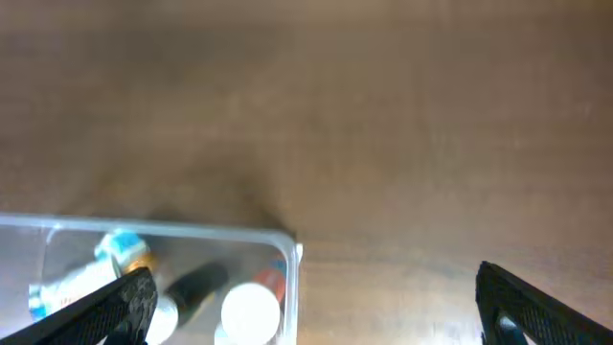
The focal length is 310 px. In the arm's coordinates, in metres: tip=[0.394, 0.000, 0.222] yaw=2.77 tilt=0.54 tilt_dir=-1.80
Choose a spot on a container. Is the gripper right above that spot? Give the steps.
Container: at (48, 242)
Going straight down, the gripper lands at: (323, 227)
Offset right in the image ~ -0.315 m
Offset up in the image ~ -0.024 m
Image right, in the arm's axes = (cos(yaw), sin(yaw)) = (cos(2.77), sin(2.77)) = (-0.932, 0.363)
Image up, in the arm's axes = (-sin(yaw), cos(yaw)) = (-0.363, -0.932)
Move = offset right * image right + offset up * image up = -0.315 * (-0.932, 0.363) + (-0.024) * (-0.363, -0.932) = (0.302, -0.092) m
Goal = tip + move = (0.394, 0.000) + (0.302, -0.092) = (0.696, -0.092) m
Distance to move = sqrt(0.302**2 + (-0.092)**2) = 0.316 m
Lined up (within 0.02 m)? 0.316 >= 0.02, so no
